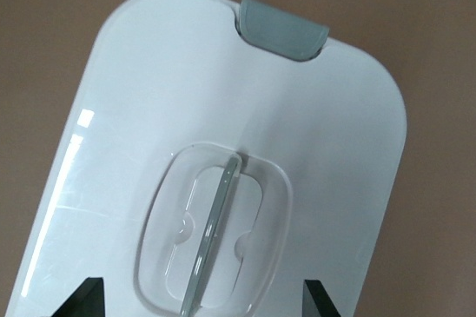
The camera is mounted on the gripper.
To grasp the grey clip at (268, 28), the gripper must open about 1.2 inches.
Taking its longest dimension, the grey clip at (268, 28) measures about 2.5 inches.
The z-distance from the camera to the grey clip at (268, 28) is 9.6 inches.
